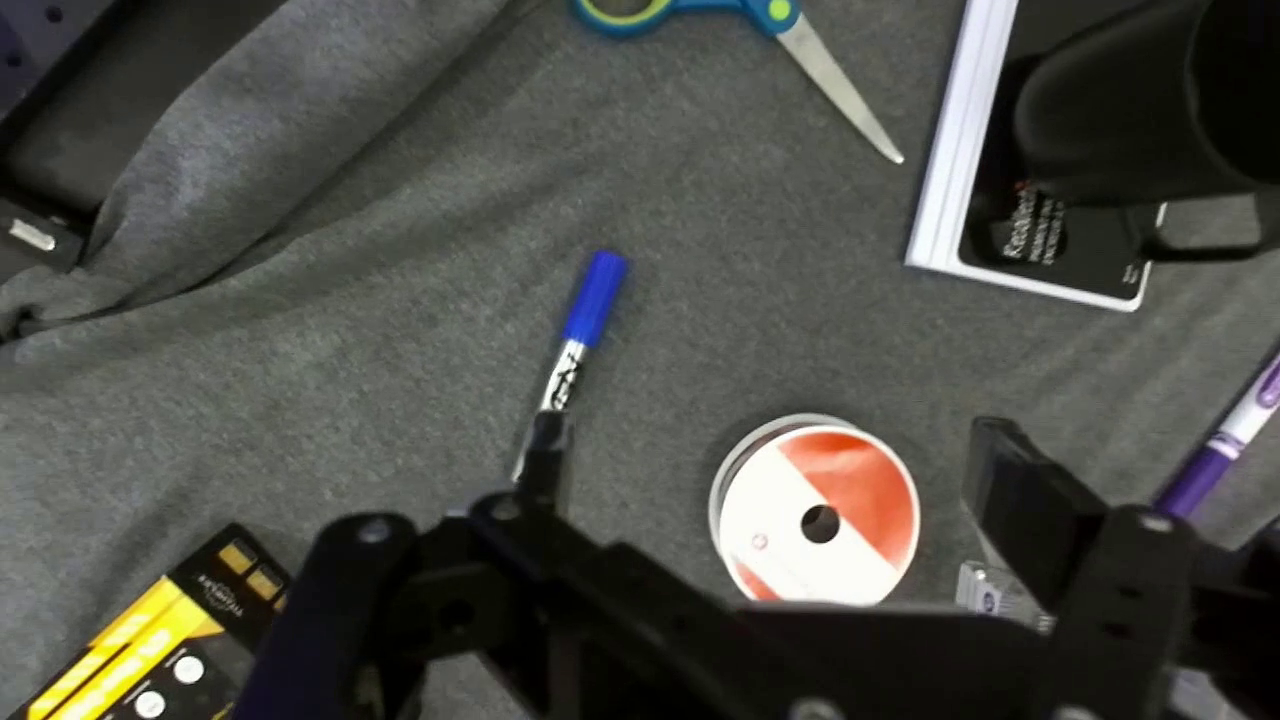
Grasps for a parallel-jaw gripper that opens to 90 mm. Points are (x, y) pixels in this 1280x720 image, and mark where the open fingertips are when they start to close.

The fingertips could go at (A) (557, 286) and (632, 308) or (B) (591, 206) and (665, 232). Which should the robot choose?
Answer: A

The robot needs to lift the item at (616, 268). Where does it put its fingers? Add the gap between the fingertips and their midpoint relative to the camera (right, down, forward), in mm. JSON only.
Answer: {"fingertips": [[545, 311], [619, 341]], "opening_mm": 38, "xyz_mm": [-28, -18, 352]}

